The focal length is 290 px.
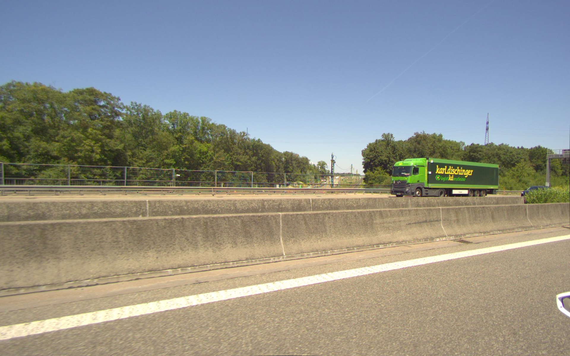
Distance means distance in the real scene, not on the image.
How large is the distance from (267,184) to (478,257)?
73.2 ft

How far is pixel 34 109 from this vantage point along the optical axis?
51439mm

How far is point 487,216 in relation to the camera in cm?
940

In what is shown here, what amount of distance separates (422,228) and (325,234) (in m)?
3.13

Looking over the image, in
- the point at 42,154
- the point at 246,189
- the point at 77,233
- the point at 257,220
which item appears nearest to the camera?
the point at 77,233

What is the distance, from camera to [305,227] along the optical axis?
19.6 feet

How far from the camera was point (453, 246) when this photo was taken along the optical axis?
6.68 meters

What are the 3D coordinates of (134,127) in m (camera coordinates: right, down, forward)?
(-40.27, -13.24, 76.96)

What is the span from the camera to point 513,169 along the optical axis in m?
72.0

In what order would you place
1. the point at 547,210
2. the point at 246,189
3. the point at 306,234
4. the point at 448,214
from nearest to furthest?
the point at 306,234, the point at 448,214, the point at 547,210, the point at 246,189

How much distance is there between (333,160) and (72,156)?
5050 cm

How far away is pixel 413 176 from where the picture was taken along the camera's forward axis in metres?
29.1

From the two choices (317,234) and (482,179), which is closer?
(317,234)

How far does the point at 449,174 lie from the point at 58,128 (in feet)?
210

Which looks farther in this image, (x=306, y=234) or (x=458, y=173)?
(x=458, y=173)

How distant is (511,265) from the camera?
534 cm

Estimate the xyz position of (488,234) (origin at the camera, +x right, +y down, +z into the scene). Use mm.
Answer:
(5786, 1502, 8417)

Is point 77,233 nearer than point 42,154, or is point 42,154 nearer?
point 77,233

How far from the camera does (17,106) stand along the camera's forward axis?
56.8m

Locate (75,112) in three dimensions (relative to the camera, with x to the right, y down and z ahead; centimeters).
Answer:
(-3841, -1184, 5305)

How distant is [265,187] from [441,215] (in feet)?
65.5

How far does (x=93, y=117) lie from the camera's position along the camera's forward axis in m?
62.3

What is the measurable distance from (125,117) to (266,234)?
3466 inches
